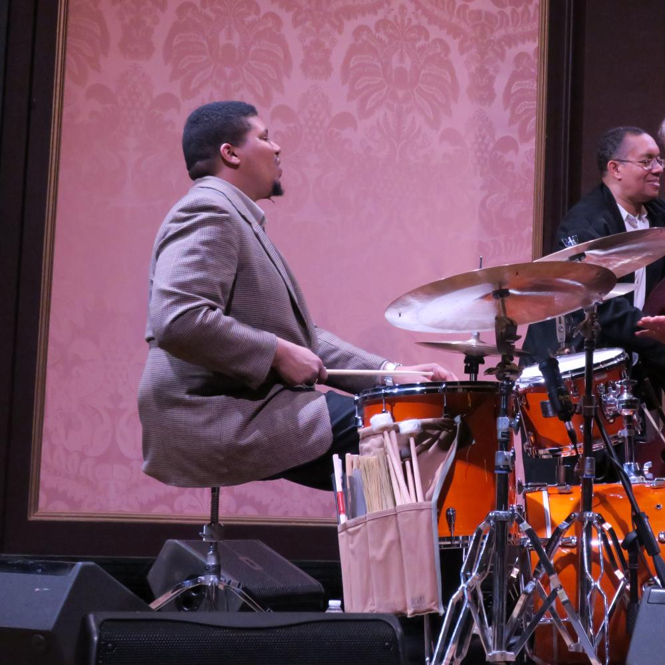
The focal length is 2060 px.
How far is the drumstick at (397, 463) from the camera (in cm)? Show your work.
Opposite edges: (392, 429), (406, 503)
True span ≈ 17.6 cm
Apparent span = √((406 - 392)² + (503 - 429)²) = 75 px
Depth = focal length × true span / apparent span = 2060 × 17.6 / 75 = 483.4 cm
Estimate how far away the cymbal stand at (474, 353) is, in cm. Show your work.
Opposite edges: (475, 332), (474, 380)
True span ≈ 12.9 cm
Apparent span = √((475 - 474)² + (380 - 332)²) = 48 px
Depth = focal length × true span / apparent span = 2060 × 12.9 / 48 = 553.6 cm
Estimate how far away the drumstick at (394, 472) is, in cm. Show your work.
Opposite edges: (388, 431), (402, 504)
True span ≈ 17.5 cm
Apparent span = √((402 - 388)² + (504 - 431)²) = 74 px
Depth = focal length × true span / apparent span = 2060 × 17.5 / 74 = 487.2 cm
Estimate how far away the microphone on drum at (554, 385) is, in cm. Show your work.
Opposite edges: (545, 358), (567, 422)
True span ≈ 16.5 cm
Apparent span = √((567 - 545)² + (422 - 358)²) = 68 px
Depth = focal length × true span / apparent span = 2060 × 16.5 / 68 = 499.9 cm
